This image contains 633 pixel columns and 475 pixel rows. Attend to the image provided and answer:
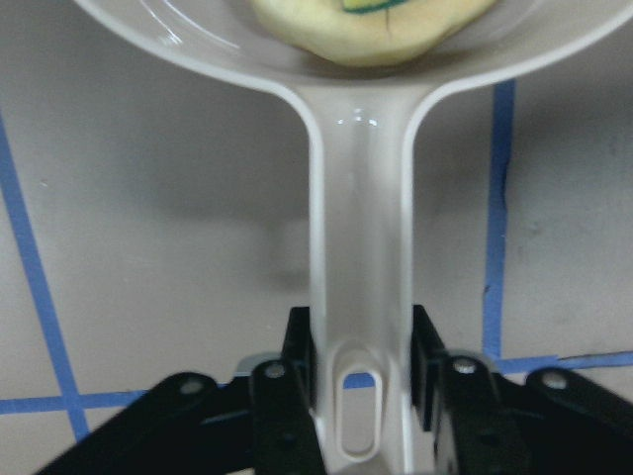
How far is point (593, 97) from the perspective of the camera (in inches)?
8.56

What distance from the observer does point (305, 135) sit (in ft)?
0.717

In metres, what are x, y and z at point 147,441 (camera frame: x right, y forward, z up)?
(-0.033, 0.087, -0.039)

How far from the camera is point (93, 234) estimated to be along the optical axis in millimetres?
228

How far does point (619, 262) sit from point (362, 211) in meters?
0.164

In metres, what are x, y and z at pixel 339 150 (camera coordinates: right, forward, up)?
(0.006, 0.150, 0.028)

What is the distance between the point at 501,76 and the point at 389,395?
0.343ft

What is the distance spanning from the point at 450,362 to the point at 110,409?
0.210m

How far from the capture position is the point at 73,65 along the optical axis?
0.210 metres

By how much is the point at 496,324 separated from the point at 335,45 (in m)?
0.165

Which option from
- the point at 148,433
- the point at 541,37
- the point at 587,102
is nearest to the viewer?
the point at 148,433

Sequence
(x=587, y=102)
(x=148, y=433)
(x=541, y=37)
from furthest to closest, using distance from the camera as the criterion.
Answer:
1. (x=587, y=102)
2. (x=541, y=37)
3. (x=148, y=433)

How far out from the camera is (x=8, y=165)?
0.721 ft

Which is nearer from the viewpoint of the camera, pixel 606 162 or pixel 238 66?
pixel 238 66

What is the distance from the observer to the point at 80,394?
0.247m

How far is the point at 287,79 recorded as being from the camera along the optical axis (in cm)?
14.9

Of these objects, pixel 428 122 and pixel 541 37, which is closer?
pixel 541 37

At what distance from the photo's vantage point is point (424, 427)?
0.407 ft

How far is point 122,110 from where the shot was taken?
0.215m

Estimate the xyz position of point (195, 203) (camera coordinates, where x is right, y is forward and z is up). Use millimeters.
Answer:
(-62, 225, 16)

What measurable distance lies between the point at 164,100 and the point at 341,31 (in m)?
0.100

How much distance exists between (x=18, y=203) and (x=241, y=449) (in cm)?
18.8
